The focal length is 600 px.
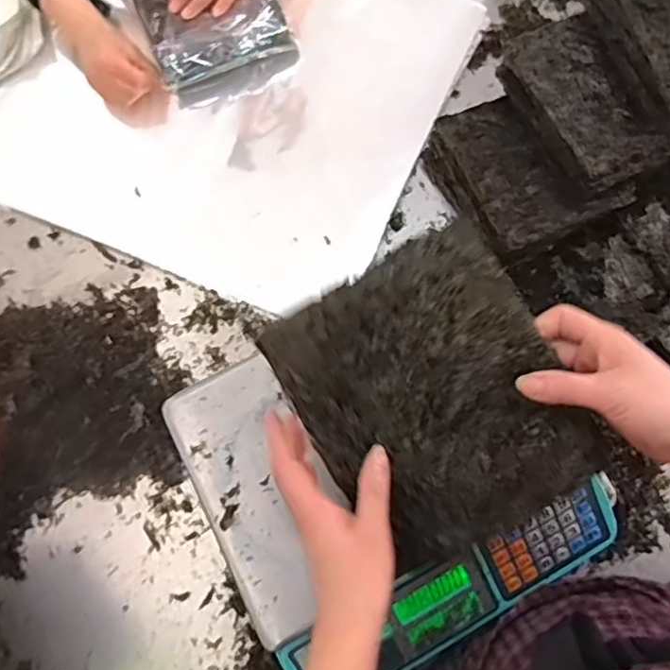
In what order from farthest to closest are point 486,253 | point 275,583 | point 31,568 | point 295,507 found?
point 31,568 > point 275,583 > point 295,507 > point 486,253

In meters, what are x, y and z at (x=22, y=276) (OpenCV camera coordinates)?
(-0.391, -0.078, 0.818)

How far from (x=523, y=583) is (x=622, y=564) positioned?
168mm

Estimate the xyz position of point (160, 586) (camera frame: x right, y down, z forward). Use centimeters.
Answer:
(-18.3, 26.9, 69.7)

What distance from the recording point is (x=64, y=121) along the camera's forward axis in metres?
0.89

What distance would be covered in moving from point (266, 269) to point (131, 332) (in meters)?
0.18

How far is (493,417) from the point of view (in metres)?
0.39

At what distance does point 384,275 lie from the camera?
15.79 inches

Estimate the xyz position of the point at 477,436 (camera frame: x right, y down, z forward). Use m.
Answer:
(0.096, 0.066, 0.394)

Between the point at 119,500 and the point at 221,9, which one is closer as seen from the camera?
the point at 119,500

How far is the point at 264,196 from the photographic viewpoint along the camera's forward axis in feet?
2.69

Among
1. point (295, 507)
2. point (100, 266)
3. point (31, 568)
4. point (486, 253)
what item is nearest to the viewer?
point (486, 253)

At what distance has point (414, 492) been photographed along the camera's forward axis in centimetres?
41.6

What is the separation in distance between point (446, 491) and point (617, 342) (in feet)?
0.50

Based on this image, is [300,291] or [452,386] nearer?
[452,386]

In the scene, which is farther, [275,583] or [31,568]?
[31,568]

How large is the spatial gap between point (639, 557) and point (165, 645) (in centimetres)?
52.1

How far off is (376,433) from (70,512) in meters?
0.47

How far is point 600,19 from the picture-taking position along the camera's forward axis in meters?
0.64

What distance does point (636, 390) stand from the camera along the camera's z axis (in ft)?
1.16

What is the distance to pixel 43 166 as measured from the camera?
864 mm

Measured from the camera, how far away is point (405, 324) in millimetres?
403

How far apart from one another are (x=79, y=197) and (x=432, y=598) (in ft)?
2.17
